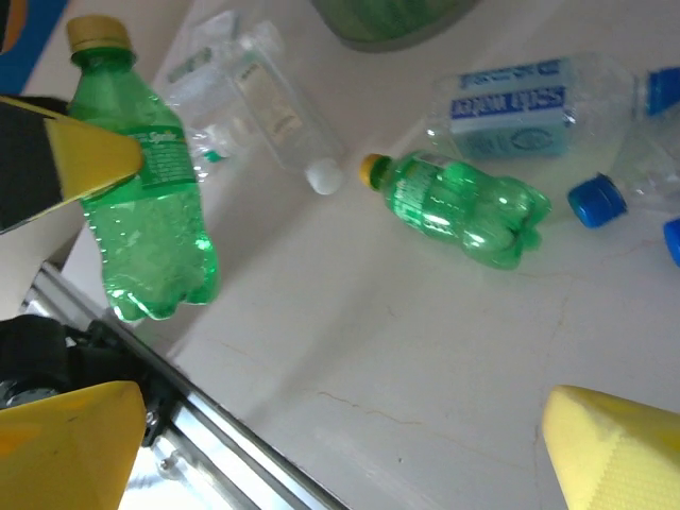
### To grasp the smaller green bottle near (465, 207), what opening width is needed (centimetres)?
5.8 centimetres

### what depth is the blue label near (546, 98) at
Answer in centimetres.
27.7 centimetres

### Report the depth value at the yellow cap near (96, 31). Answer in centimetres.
21.1 centimetres

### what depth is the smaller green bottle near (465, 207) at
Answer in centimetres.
28.4 centimetres

